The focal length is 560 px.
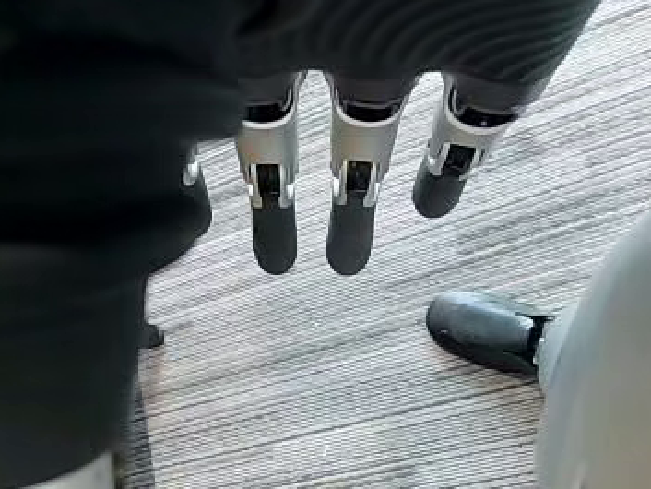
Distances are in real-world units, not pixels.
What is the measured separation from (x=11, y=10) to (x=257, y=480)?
24.14 inches

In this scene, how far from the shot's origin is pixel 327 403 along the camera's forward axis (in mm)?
578

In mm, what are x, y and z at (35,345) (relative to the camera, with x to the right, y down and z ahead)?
(-26, 9, 49)

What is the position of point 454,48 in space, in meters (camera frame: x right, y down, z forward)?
(0.018, -0.028, 0.082)

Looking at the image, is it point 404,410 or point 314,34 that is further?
point 404,410

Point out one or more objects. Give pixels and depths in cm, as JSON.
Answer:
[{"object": "striped floor", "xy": [343, 456], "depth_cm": 56.1}]

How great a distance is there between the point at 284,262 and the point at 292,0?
12.3 centimetres

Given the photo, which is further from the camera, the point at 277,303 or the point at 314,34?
the point at 277,303

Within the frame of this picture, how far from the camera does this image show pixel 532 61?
0.092m

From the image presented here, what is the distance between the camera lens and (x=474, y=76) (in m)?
0.096

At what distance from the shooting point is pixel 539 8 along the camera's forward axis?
0.077m

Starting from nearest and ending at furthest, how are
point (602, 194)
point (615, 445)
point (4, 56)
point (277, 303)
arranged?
point (4, 56) < point (615, 445) < point (602, 194) < point (277, 303)

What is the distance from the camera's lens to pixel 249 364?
2.025ft

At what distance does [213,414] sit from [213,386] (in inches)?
1.23

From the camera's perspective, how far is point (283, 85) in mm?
104

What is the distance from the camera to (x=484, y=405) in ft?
1.736

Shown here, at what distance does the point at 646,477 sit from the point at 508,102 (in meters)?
0.078

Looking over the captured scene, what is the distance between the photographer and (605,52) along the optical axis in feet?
1.854
